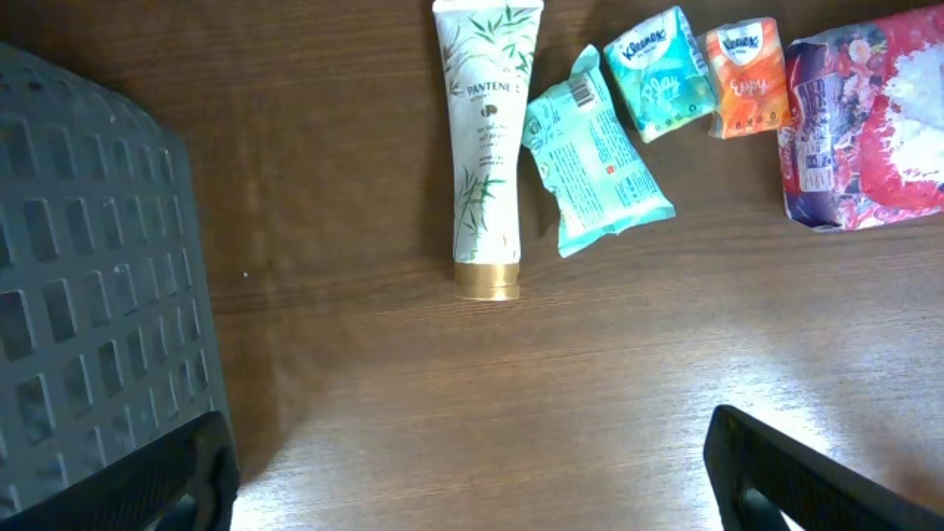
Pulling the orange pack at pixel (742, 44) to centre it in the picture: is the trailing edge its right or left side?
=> right
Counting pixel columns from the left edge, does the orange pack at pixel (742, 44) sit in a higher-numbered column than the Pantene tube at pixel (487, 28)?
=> yes
